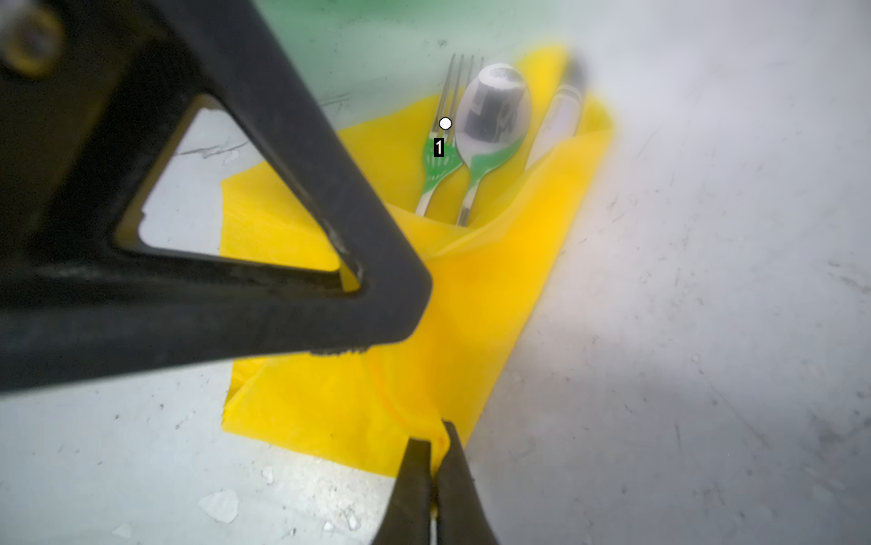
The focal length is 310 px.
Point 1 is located 13.4 centimetres from the end effector's fingertips.
